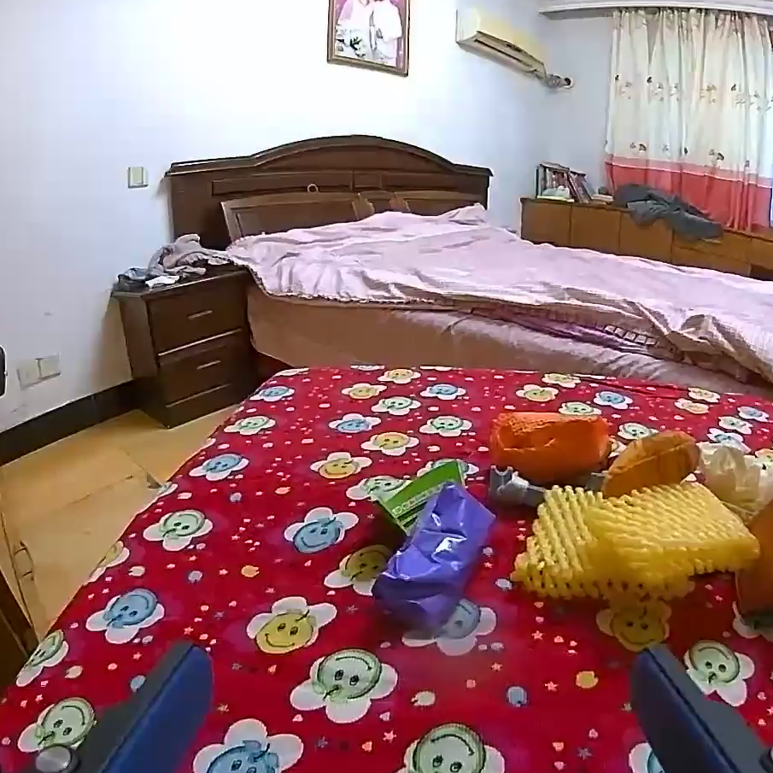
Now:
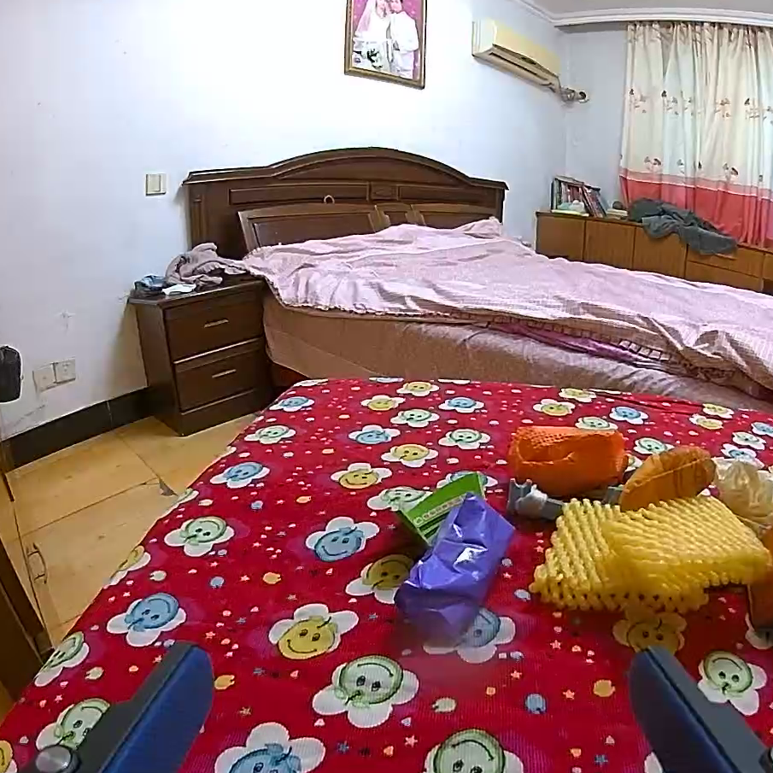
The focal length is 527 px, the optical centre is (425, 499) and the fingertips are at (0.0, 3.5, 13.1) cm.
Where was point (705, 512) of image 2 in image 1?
[690, 498]
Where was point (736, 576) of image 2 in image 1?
[722, 563]
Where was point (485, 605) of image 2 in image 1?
[465, 596]
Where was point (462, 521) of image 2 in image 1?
[441, 510]
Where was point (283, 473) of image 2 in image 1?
[262, 464]
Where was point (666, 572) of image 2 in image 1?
[650, 560]
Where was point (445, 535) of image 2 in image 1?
[424, 525]
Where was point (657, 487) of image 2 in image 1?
[640, 473]
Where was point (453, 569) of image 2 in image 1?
[431, 559]
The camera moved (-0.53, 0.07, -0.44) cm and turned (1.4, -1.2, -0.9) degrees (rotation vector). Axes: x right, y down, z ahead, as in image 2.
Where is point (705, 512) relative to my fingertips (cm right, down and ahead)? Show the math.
In image 1: (690, 498)
Lens distortion: too large to triangulate
Estimated depth ≈ 24.3 cm
Right of the camera ≈ 14.4 cm
Down from the camera ≈ 0.6 cm
From the fingertips = (right, down, depth) − fingertips = (14.4, 0.6, 24.3) − (0.0, 3.5, 13.1) = (14.4, -2.9, 11.2) cm
Between the fingers? no
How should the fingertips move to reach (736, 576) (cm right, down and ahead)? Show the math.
In image 1: (722, 563)
Lens distortion: too large to triangulate
Estimated depth ≈ 21.1 cm
Right of the camera ≈ 14.4 cm
Down from the camera ≈ 3.5 cm
From the fingertips = (right, down, depth) − fingertips = (14.4, 3.5, 21.1) − (0.0, 3.5, 13.1) = (14.4, 0.0, 8.0) cm
Between the fingers? no
